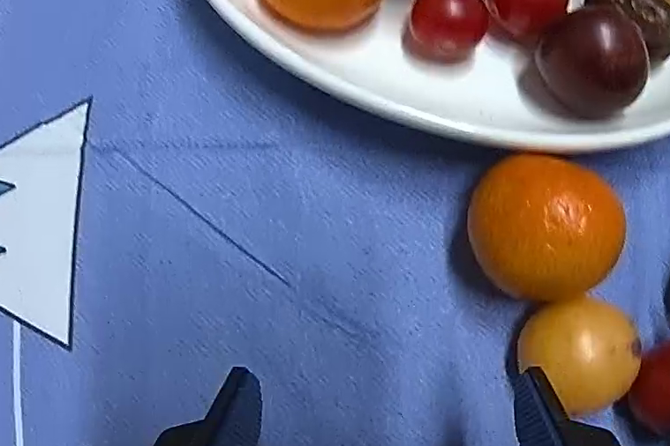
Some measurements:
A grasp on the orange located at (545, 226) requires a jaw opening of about 1.8 in.
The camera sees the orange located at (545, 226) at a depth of 5.5 in.
